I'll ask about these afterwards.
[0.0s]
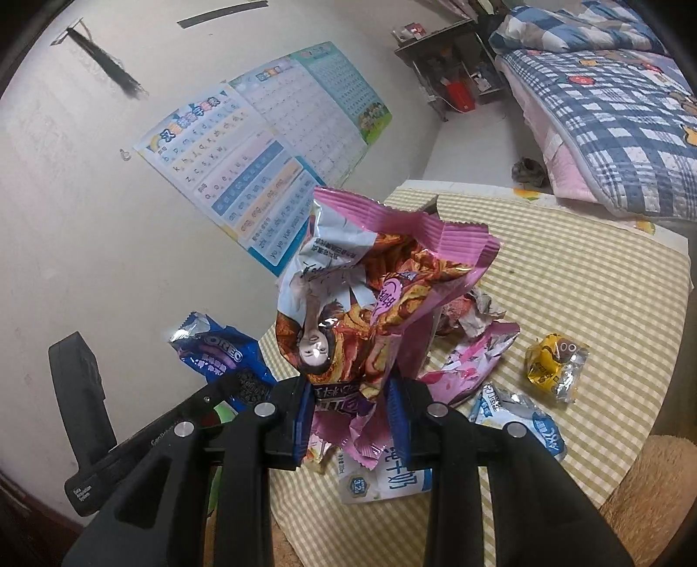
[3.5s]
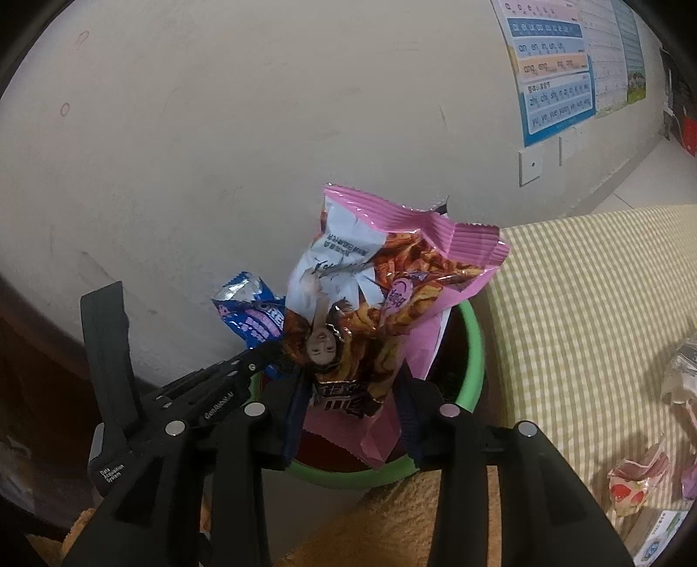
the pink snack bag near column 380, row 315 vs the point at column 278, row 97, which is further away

point at column 278, row 97

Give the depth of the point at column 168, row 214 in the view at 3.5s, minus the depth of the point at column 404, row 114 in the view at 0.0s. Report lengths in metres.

-1.080

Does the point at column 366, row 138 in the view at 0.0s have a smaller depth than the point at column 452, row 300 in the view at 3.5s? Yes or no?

No.

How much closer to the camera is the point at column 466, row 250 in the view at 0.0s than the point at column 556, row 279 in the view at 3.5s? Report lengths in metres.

0.122

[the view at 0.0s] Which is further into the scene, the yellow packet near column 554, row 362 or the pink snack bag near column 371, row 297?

yellow packet

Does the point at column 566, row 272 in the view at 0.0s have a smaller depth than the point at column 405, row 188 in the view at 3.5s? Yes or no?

Yes.

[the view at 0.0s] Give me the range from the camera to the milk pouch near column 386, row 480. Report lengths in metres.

0.174

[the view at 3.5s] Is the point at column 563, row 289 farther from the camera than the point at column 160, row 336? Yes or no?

No.

